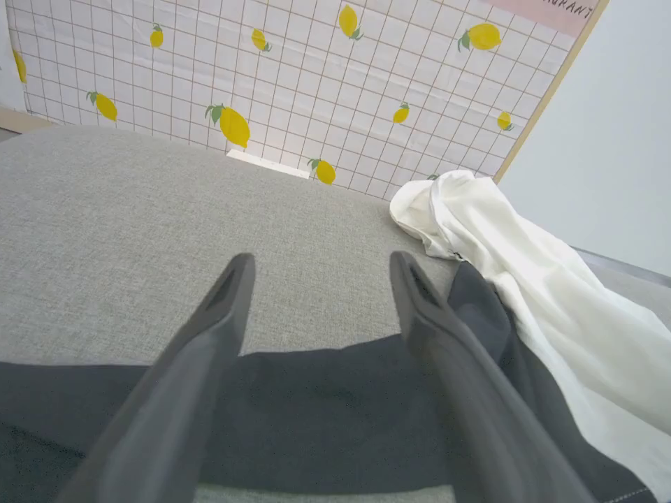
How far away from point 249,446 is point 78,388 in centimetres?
8.1

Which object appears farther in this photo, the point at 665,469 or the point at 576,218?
the point at 576,218

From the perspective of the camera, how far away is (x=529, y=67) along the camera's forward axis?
27.99 inches

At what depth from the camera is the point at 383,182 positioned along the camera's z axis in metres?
0.876

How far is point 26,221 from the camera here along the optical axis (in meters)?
0.217

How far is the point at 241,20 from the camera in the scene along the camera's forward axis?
2.215 feet

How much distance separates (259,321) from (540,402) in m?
0.179

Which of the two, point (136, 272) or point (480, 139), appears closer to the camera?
point (136, 272)

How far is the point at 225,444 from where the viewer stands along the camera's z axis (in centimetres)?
14.9

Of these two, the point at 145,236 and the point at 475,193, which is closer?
the point at 145,236

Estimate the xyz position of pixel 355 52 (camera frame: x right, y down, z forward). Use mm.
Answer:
(40, -415, 707)

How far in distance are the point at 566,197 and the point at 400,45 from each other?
70.9 centimetres

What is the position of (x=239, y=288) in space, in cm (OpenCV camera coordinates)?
(-2.7, 1.0, 9.5)

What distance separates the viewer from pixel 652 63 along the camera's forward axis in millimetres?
845

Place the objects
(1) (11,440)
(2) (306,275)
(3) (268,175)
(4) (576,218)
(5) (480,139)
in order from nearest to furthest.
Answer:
(1) (11,440), (2) (306,275), (3) (268,175), (5) (480,139), (4) (576,218)

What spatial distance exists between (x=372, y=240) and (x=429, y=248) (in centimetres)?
5.4

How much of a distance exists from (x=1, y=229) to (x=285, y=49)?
659 millimetres

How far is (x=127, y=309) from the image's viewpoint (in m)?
0.188

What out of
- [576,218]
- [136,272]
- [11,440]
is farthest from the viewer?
[576,218]

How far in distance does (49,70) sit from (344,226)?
0.900 meters

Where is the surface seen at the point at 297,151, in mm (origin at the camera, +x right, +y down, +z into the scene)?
(-95, -248, 837)

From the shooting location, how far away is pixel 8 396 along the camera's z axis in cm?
13.4

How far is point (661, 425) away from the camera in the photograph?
0.238 m
